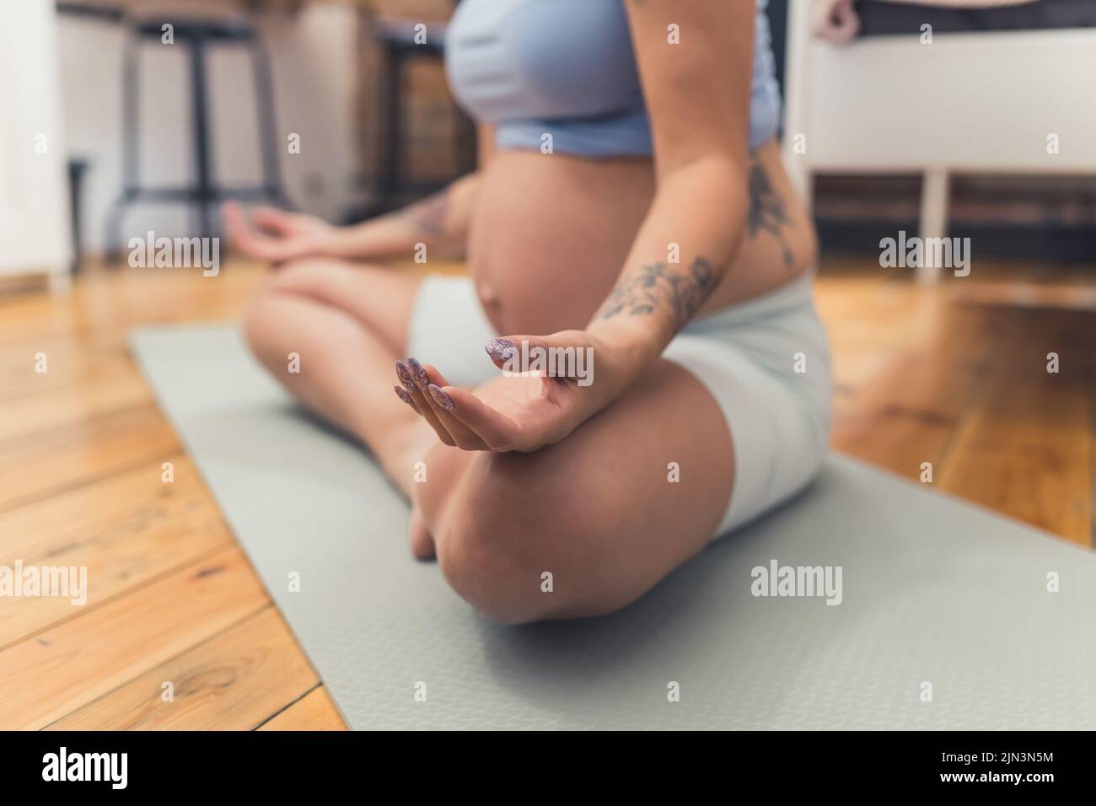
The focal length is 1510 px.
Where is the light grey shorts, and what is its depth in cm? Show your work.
Pixel: (717, 353)
Edges: (411, 317), (829, 409)
Size in the image = √((829 − 411)² + (409 − 317)²) = 428 px
Actual size ≈ 41.0 cm
Distance = focal length × actual size ÷ size in the image = 1510 × 41.0 ÷ 428 = 144.6 cm
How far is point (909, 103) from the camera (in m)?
1.998
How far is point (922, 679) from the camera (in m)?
1.193
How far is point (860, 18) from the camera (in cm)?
201.3
